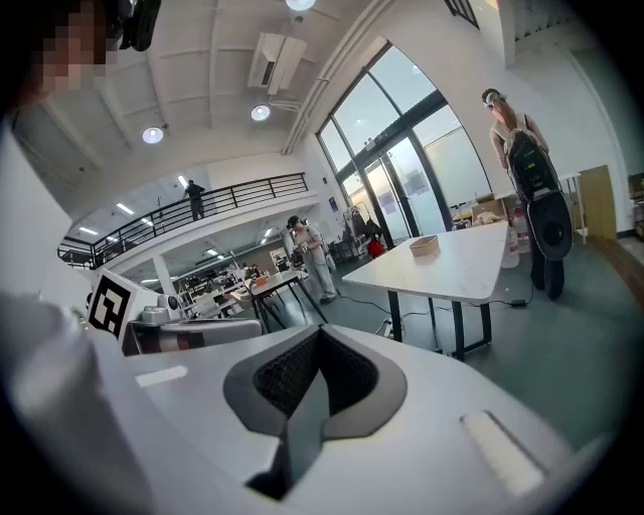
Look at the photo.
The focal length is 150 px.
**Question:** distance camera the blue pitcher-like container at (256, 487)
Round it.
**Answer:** Not in frame

**Question:** Tell me how far into the scene the spot at (431, 303) sits, measured from the camera. Round it.
**Answer:** 1.0 m

**Question:** Tell me the distance between the camera and the spot at (228, 182). Round it.
**Answer:** 4.1 m

**Question:** Let me check the distance from the spot at (218, 132) to the container at (424, 245). Round it.
**Answer:** 6.2 m

